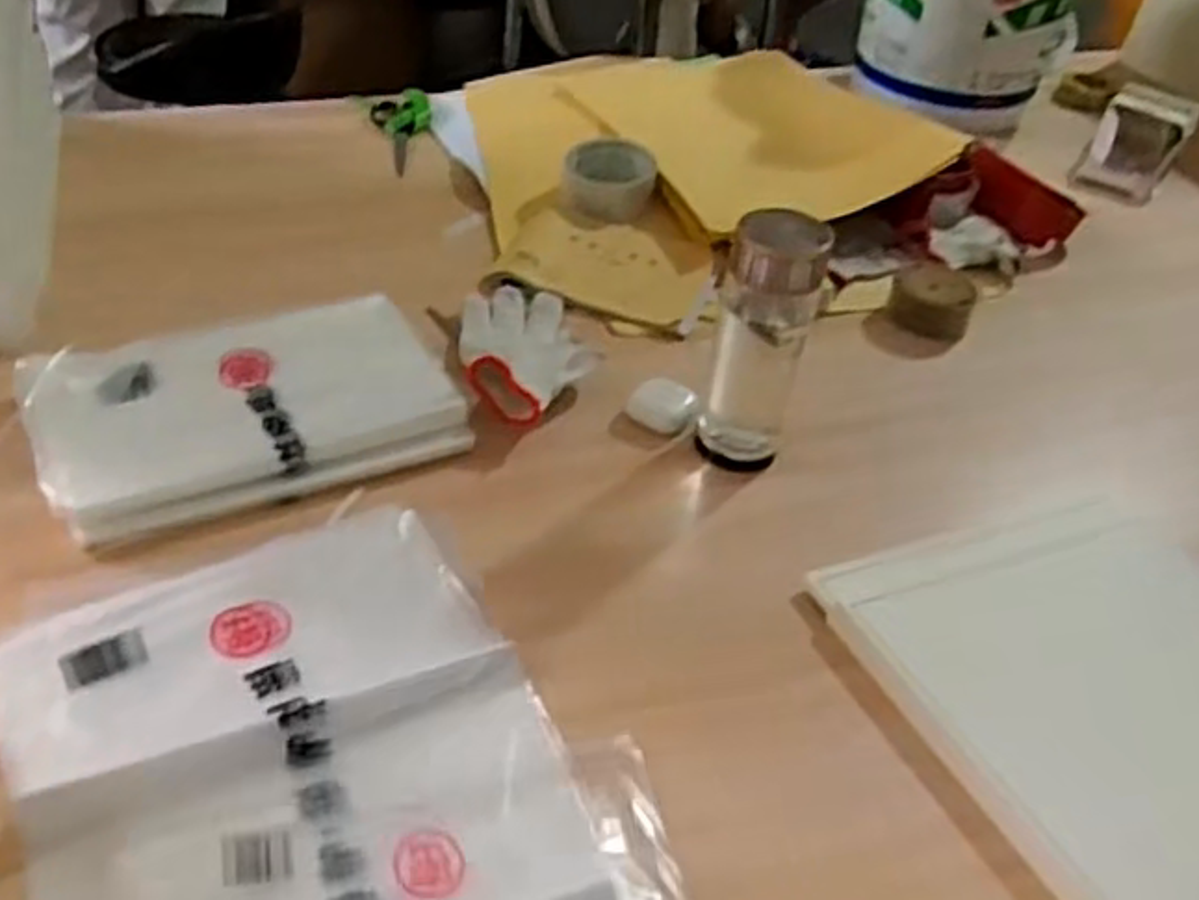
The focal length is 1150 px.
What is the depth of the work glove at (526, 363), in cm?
93.2
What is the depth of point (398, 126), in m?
1.255
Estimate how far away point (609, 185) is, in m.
1.106
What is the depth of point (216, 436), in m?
0.839
